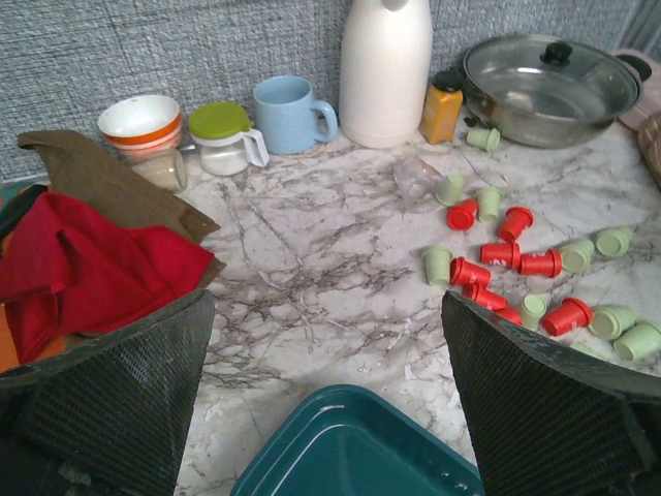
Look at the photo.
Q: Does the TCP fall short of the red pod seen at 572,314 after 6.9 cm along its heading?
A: yep
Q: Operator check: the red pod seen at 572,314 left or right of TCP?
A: With the gripper as reference, the red pod seen at 572,314 sits to the right.
